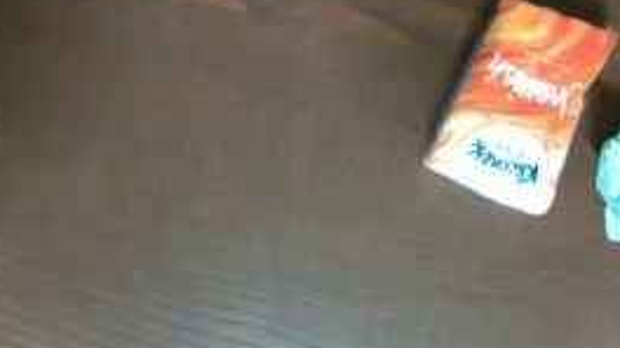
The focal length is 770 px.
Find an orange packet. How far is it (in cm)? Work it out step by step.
Position in the image: (543, 52)
Edge pixels: (483, 194), (555, 12)
Size in the image = √((555 − 483)² + (194 − 12)²) = 196 px
Real size ≈ 7.3 cm
Depth = focal length × real size ÷ size in the image = 770 × 7.3 ÷ 196 = 28.7 cm
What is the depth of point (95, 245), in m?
0.338
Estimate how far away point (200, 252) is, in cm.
33.3
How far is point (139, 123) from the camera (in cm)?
33.5
